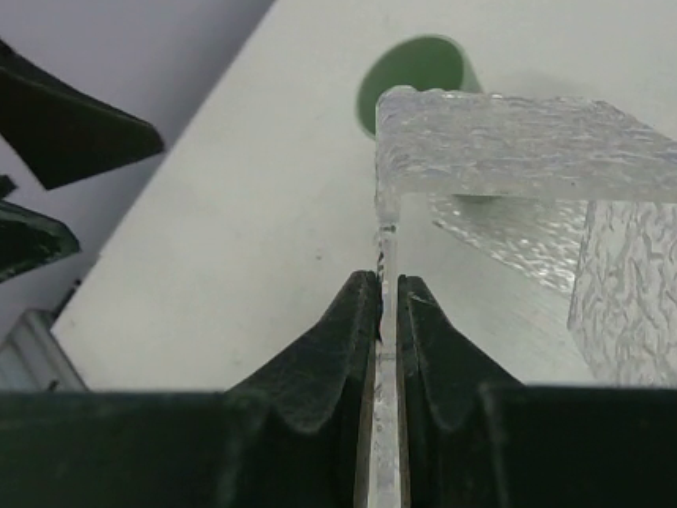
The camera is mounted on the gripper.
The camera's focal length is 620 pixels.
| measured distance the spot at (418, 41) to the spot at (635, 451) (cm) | 43.2 |
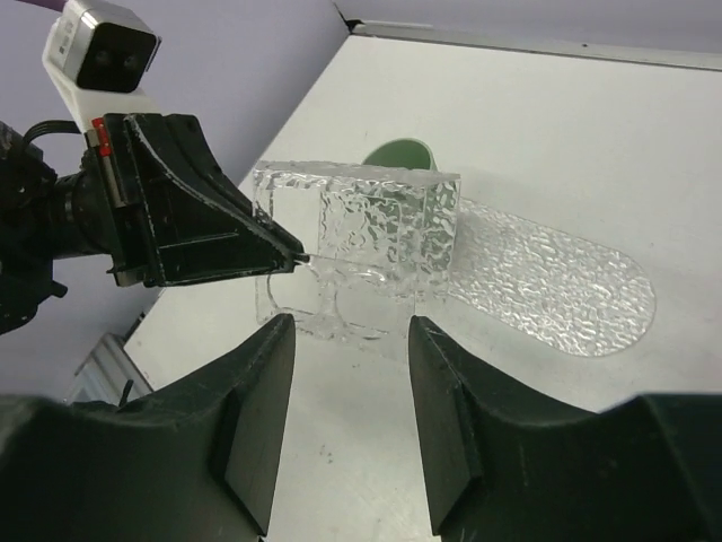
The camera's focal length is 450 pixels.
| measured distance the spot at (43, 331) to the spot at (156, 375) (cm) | 21.4 |
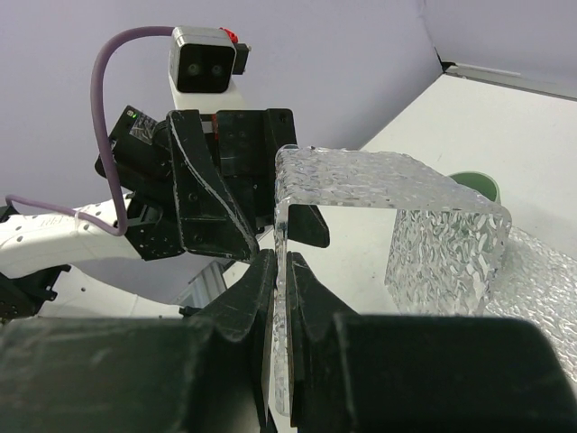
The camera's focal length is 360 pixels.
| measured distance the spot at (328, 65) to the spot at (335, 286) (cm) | 48.2 |
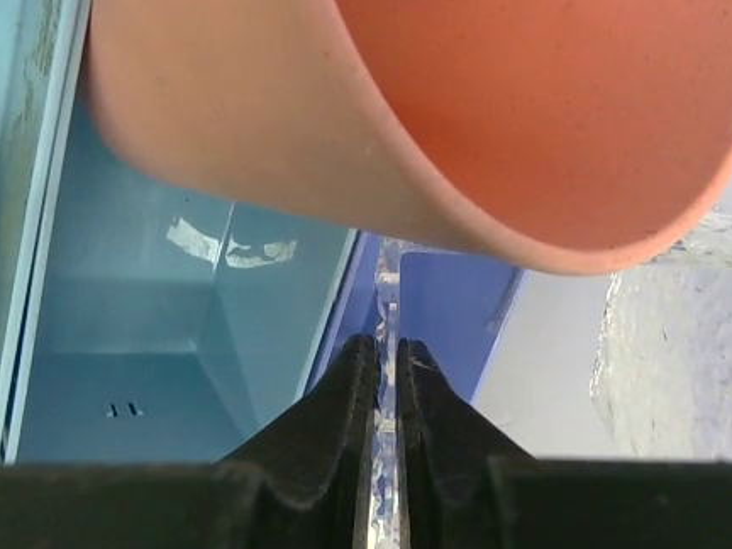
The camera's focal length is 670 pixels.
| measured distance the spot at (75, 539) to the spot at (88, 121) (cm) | 18.4 |
